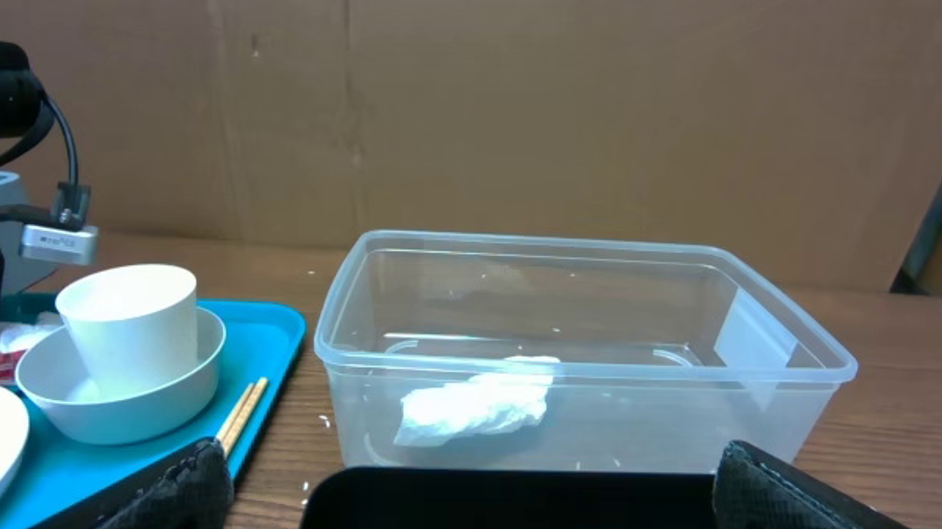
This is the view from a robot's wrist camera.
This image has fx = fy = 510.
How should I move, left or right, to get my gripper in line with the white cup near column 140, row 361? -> Left, judging by the image.
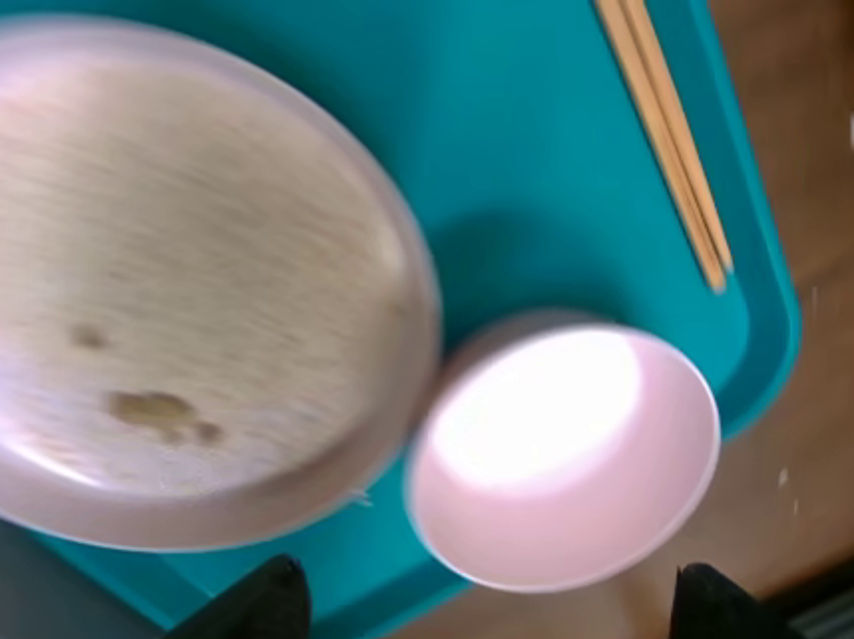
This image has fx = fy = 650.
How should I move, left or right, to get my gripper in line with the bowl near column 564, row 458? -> Right, judging by the image.
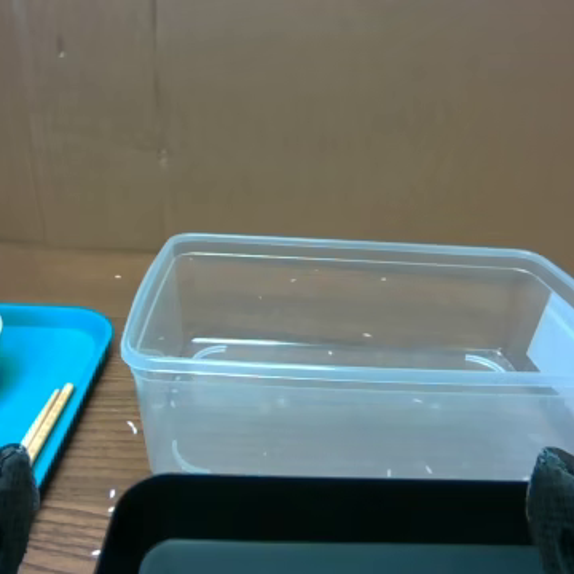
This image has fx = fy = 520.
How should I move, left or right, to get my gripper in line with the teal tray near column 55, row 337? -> Left, judging by the image.
